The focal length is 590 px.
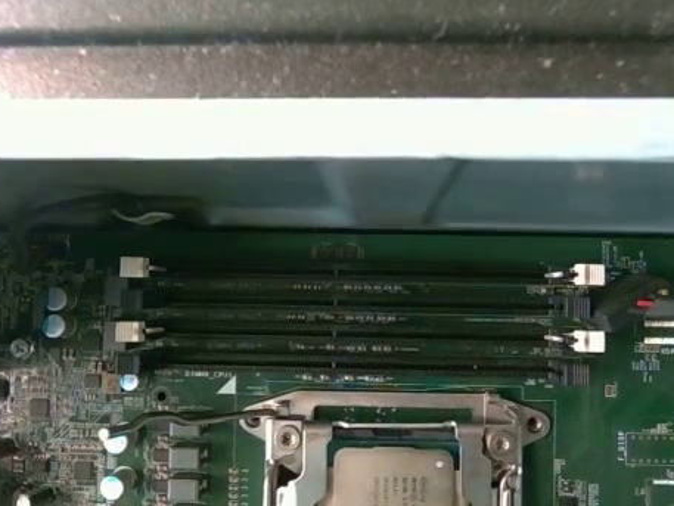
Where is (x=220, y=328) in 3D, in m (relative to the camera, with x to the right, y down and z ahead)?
(-0.039, 0.025, 0.197)

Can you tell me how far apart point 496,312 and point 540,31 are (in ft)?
0.496

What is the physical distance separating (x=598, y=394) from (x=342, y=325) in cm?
8.7

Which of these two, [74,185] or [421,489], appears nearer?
[74,185]

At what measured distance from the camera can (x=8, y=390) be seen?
0.202 metres

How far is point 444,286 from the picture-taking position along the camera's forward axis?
192 mm

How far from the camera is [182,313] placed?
0.197m

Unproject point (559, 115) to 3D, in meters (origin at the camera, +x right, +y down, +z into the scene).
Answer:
(0.019, -0.012, 0.049)

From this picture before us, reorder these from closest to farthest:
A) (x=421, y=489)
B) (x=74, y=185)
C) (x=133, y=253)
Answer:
(x=74, y=185)
(x=421, y=489)
(x=133, y=253)

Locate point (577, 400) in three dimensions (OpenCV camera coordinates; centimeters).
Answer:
(7.9, 4.9, 18.8)

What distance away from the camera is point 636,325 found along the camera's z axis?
0.621ft

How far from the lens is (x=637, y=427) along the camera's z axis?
0.186 metres

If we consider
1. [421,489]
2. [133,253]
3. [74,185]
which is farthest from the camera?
[133,253]

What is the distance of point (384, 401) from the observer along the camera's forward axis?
191mm

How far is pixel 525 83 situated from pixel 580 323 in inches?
5.88

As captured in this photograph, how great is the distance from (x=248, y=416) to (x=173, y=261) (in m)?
0.059

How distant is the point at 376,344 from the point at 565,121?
0.490ft

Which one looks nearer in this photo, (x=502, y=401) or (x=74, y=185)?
(x=74, y=185)

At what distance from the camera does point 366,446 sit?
18.4 centimetres

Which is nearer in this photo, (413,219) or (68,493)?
(413,219)

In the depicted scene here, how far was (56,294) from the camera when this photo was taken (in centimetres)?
19.5

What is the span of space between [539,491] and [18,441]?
0.177 metres

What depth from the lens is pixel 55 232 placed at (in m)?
0.205
